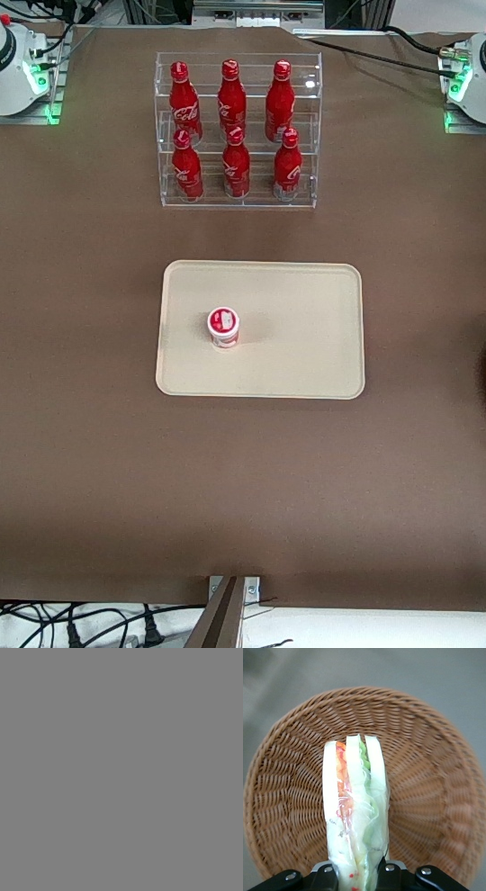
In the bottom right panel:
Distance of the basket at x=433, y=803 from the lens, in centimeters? about 27.4 centimeters
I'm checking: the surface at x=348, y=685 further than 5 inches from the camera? yes
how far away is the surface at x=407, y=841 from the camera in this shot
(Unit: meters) about 0.277 meters
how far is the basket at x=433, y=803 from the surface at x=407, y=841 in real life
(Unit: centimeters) about 6.2 centimeters
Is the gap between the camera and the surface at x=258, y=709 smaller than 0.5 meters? yes
